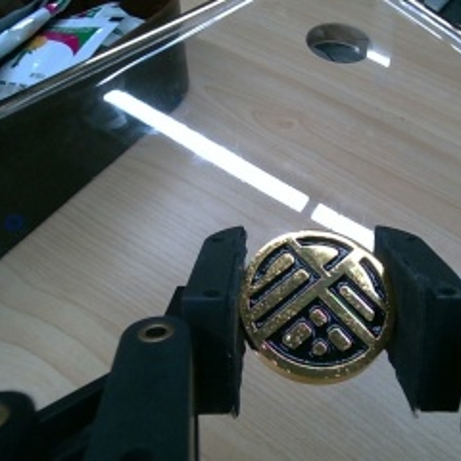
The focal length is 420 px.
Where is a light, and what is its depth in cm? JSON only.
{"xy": [204, 148], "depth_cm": 25.1}
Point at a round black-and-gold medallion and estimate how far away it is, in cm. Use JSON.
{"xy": [315, 308], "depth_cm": 8.6}
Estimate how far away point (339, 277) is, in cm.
8.9
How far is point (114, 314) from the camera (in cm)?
19.3
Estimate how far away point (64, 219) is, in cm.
21.8
